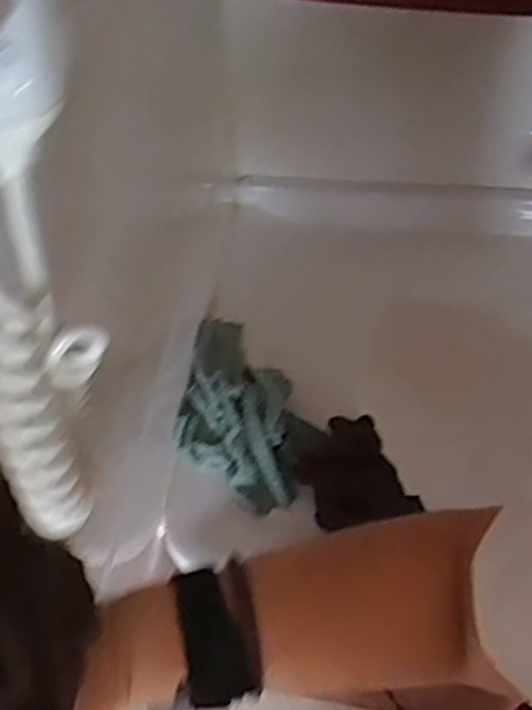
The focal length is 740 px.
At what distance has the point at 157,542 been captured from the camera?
0.68 m

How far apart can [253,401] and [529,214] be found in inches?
15.78

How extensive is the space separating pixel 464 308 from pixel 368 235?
14.2 centimetres

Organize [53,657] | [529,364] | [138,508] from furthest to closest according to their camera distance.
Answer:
[529,364], [138,508], [53,657]

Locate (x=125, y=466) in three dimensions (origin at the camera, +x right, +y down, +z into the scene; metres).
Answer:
(-0.129, 0.102, 0.676)

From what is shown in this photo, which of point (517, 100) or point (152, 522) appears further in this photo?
point (517, 100)

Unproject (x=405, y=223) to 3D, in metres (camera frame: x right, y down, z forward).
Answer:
(0.165, -0.157, 0.882)

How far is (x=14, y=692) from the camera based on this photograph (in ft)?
0.94

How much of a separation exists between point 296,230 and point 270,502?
0.35 m

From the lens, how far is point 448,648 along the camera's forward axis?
0.39m

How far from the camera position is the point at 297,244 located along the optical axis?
2.980 ft

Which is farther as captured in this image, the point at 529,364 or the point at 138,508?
the point at 529,364

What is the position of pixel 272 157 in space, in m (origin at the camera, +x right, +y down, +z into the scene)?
(0.007, -0.234, 0.861)

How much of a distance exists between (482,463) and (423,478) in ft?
0.23

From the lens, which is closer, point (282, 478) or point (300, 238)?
point (282, 478)

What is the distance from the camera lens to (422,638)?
15.56 inches

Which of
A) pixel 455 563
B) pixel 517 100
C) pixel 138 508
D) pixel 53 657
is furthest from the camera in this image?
pixel 517 100

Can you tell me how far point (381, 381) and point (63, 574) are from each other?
59.6 centimetres

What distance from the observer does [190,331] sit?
2.487ft

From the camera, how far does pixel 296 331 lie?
92.7 centimetres

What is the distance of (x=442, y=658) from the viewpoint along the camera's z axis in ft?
1.28

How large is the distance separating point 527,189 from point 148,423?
502 mm

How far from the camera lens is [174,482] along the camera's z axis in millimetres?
695
